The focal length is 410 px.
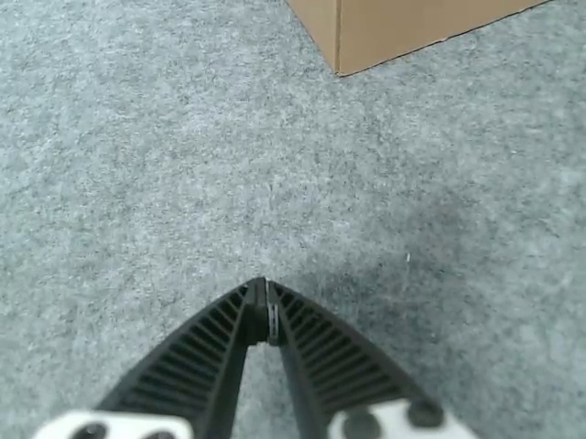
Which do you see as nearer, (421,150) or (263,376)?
(263,376)

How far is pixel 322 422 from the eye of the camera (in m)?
0.076

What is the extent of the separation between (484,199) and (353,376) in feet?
0.448

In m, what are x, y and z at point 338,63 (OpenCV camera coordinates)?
(0.025, -0.085, 0.225)

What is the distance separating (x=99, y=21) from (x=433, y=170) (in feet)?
0.757

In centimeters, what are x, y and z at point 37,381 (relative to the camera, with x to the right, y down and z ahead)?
(-10.5, 6.7, 17.0)

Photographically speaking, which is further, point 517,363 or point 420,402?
point 517,363

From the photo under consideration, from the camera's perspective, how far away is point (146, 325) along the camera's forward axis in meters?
0.178

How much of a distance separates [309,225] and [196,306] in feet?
0.205

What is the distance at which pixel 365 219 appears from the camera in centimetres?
19.2

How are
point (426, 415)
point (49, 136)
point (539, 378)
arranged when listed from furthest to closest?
point (49, 136), point (539, 378), point (426, 415)

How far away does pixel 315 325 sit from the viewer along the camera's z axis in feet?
0.351

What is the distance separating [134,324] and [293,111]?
133 mm

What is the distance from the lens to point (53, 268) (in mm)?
193

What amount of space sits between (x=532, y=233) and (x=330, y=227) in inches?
3.51

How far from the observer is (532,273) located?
176 mm

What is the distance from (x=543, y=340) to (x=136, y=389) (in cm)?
15.4

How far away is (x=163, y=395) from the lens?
0.083 meters

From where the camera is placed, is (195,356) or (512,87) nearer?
(195,356)

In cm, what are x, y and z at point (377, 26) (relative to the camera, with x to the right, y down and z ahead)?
(4.4, -9.8, 21.0)

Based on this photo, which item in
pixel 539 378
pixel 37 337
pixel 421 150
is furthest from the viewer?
pixel 421 150

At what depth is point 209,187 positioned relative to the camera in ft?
0.678

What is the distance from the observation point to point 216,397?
8.1 cm
